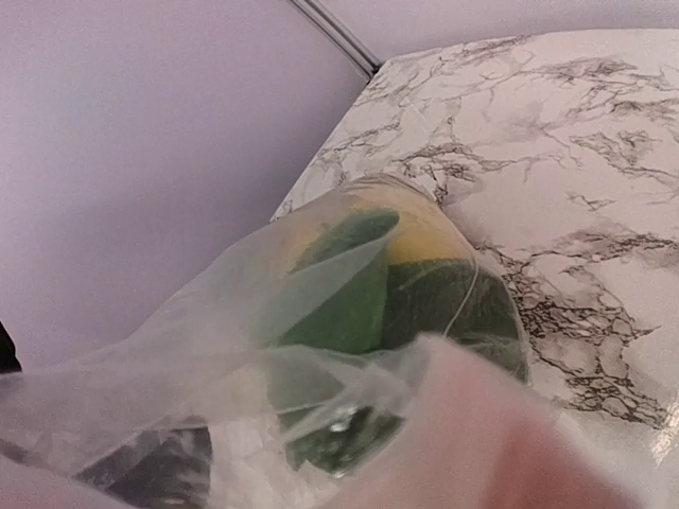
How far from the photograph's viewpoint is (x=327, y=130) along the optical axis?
2.130 ft

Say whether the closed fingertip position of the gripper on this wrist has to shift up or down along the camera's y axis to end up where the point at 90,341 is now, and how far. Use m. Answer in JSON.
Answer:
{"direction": "down", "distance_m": 0.112}

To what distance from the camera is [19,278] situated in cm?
46.7

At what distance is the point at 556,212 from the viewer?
22.1 cm

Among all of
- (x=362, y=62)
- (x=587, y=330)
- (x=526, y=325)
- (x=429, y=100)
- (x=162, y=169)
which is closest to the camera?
(x=587, y=330)

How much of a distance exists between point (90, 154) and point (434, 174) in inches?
20.19

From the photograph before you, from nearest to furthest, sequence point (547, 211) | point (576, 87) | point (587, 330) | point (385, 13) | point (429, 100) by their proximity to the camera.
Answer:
point (587, 330) → point (547, 211) → point (576, 87) → point (429, 100) → point (385, 13)

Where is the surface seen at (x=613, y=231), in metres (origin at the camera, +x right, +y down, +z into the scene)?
(0.178, -0.012, 0.182)

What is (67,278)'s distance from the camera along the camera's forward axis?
511 mm

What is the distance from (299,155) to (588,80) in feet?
1.60

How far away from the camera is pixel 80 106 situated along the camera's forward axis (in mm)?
455

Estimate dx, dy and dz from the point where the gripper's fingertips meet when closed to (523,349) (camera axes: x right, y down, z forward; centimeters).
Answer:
(11.5, 0.7, 10.0)

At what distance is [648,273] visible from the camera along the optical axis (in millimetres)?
154

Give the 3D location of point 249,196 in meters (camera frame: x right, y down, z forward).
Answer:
(-0.141, -0.095, 0.620)

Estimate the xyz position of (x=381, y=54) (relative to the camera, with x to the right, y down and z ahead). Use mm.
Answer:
(93, -361, 600)

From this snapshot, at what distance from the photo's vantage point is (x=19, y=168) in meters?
0.43

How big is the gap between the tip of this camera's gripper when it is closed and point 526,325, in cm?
16.2

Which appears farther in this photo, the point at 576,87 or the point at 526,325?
the point at 576,87

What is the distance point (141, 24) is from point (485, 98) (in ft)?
1.74

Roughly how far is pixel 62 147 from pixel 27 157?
65mm

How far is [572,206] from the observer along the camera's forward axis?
0.21m

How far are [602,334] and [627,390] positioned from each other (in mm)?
36

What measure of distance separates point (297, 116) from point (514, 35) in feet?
1.28

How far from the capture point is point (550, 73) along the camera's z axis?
0.28 m

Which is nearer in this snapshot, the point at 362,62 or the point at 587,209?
the point at 587,209

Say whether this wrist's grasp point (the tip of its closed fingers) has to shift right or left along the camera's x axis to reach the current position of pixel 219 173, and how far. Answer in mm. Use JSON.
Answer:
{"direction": "left", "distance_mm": 189}

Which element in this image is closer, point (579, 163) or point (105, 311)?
point (579, 163)
